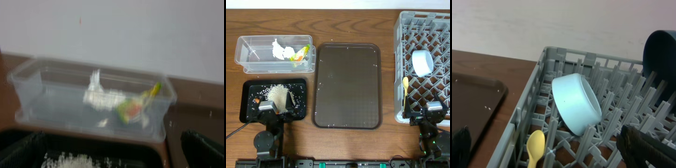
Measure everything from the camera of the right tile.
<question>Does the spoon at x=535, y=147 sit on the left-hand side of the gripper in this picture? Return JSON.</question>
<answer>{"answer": true}</answer>
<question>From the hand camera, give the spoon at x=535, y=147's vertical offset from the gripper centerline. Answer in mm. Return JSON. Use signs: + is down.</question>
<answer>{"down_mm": 125}</answer>
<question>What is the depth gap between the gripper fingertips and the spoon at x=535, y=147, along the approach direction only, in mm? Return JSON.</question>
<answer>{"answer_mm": 108}</answer>
